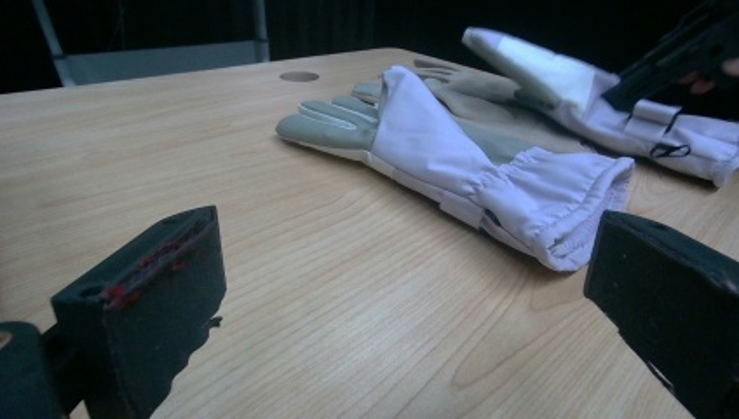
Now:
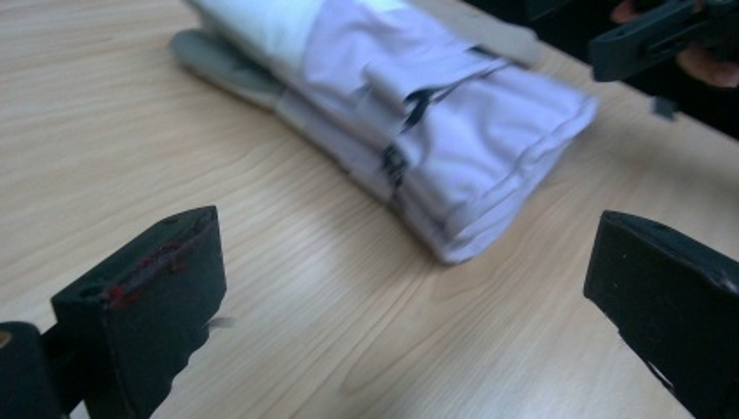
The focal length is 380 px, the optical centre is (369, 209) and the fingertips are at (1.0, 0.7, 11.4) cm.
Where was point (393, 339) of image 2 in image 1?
[497, 342]
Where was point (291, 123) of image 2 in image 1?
[381, 170]
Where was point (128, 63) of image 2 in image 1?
[242, 140]
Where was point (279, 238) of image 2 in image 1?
[378, 258]
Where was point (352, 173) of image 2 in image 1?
[441, 205]
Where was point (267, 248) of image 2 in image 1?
[368, 266]
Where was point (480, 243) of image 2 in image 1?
[578, 259]
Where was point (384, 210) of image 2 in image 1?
[473, 235]
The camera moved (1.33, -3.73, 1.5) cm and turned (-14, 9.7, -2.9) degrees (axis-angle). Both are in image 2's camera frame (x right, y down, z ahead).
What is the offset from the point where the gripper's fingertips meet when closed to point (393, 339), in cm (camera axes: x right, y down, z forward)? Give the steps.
Match in image 1: (497, 342)
Lens distortion: small
Corrected for the turn = (497, 342) rotated by (14, -9.7, 2.9) degrees = (420, 245)
Parallax in y = 245 - 339 = -94 px
Pixels from centre = 245 - 209 = 36 px
Depth = (focal length · move down - pixels from centre · move ahead) / parallax = (380 · (-3.73) - 36 · 1.5) / (-94) = (-1417.4 - 54) / (-94) = -1471.4 / (-94) = 15.7 cm
Right of the camera = (x - centre x) · depth / focal length = (393 - 369) · 15.7 / 380 = 1.0 cm
Down from the camera = (y - centre y) · depth / focal length = (339 - 209) · 15.7 / 380 = 5.4 cm
Offset = (right, down, depth) - fingertips = (1.0, 5.4, 15.7) - (1.0, 0.7, 11.4) = (0.0, 4.7, 4.3) cm
Between the fingers? no
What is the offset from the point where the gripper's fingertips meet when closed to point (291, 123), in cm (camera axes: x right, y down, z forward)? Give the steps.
Match in image 1: (381, 170)
Lens distortion: small
Corrected for the turn = (381, 170) rotated by (14, -9.7, 2.9) degrees = (319, 70)
Parallax in y = 70 - 123 = -53 px
Pixels from centre = 70 - 209 = -139 px
Depth = (focal length · move down - pixels from centre · move ahead) / parallax = (380 · (-3.73) - (-139) · 1.5) / (-53) = (-1417.4 - (-208.5)) / (-53) = -1208.9 / (-53) = 22.8 cm
Right of the camera = (x - centre x) · depth / focal length = (291 - 369) · 22.8 / 380 = -4.7 cm
Down from the camera = (y - centre y) · depth / focal length = (123 - 209) · 22.8 / 380 = -5.2 cm
Offset = (right, down, depth) - fingertips = (-4.7, -5.2, 22.8) - (1.0, 0.7, 11.4) = (-5.7, -5.9, 11.4) cm
Between the fingers? no
